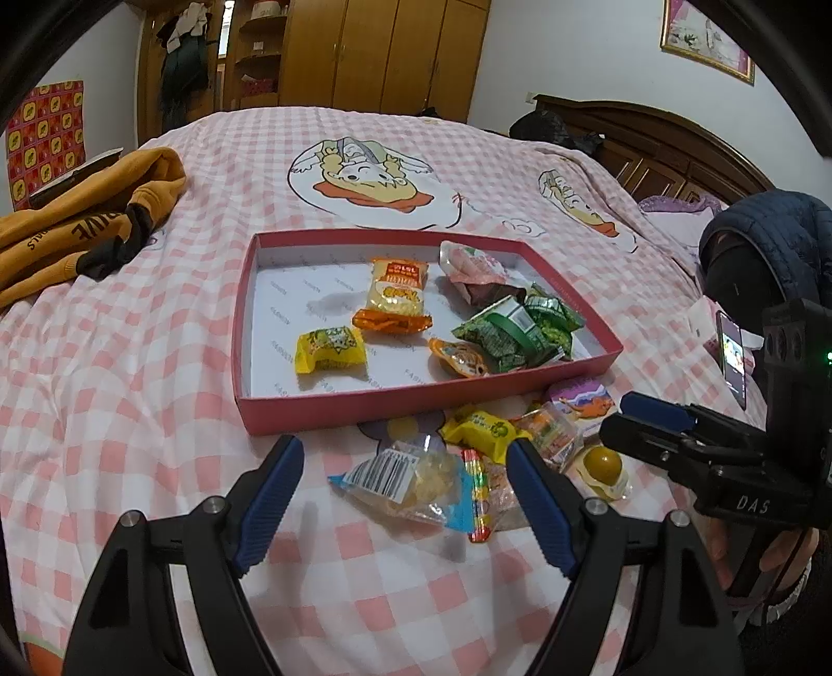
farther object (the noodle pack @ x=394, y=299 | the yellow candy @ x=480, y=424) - the noodle pack
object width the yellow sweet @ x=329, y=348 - 1.0 in
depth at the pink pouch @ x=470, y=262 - 9.5 in
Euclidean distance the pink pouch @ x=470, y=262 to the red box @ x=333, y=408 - 6.4 in
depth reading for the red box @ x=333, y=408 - 5.9 in
